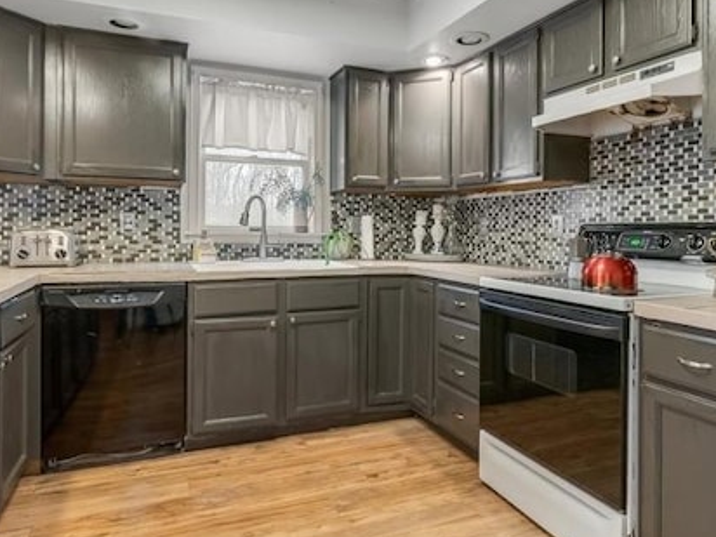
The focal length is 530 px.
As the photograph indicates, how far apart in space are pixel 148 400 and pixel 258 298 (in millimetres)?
694

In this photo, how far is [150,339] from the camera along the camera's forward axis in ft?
8.35

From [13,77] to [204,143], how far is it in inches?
42.1

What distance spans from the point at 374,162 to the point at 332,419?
1569mm

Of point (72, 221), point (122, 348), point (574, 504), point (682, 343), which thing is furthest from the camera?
point (72, 221)

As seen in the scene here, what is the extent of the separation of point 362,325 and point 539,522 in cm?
131

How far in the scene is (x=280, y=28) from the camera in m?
2.71

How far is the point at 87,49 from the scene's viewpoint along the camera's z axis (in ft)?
8.84

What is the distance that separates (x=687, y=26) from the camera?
183 centimetres

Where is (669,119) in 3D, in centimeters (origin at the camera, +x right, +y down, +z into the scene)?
(134, -64, 220)

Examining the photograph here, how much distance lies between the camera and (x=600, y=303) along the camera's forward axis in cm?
172

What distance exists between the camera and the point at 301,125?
3543 mm

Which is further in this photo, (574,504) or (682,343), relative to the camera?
(574,504)

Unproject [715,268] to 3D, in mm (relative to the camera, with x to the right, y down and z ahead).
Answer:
(1311, -3, 1916)

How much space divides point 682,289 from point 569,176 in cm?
80

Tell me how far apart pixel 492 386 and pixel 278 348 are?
1.12 meters

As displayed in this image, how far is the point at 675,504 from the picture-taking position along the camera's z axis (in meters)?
1.56

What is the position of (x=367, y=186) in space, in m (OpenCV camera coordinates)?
(0.06, -0.53, 3.33)

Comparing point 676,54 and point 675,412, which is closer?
point 675,412

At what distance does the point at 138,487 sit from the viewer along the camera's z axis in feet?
7.70

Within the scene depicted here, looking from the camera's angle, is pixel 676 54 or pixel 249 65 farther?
pixel 249 65

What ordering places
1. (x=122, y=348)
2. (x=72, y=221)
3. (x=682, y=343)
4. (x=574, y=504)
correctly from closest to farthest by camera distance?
(x=682, y=343) → (x=574, y=504) → (x=122, y=348) → (x=72, y=221)

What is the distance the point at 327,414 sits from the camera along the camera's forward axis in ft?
9.61
